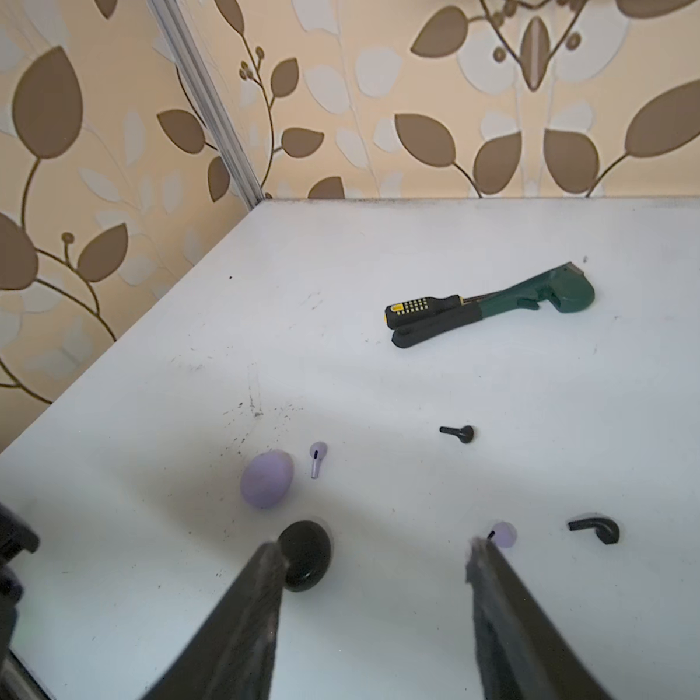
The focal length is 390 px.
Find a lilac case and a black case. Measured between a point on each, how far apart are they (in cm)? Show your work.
Lilac case: pixel (266, 479), depth: about 36.8 cm
Black case: pixel (307, 555), depth: about 31.4 cm
Offset across the image: about 6.1 cm
Depth offset = 36.8 - 31.4 = 5.4 cm
Total distance = sqrt(offset across the image^2 + depth offset^2) = sqrt(6.1^2 + 5.4^2) = 8.1 cm
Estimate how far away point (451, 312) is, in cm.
45.5
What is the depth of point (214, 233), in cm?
84.3
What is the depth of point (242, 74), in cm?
71.2
